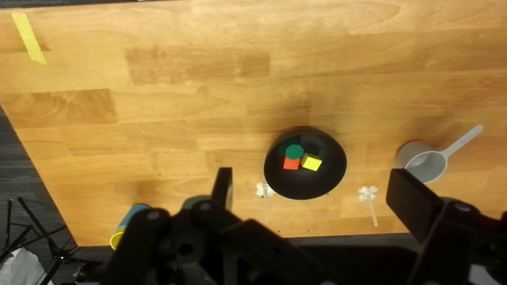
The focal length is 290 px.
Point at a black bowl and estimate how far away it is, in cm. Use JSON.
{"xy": [302, 184], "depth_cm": 67.1}
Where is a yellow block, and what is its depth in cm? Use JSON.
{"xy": [310, 160], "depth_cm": 63.5}
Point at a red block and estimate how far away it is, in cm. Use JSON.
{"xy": [291, 163], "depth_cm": 65.8}
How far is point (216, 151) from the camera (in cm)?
65.3
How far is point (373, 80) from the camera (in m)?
0.569
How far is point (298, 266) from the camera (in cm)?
7.5
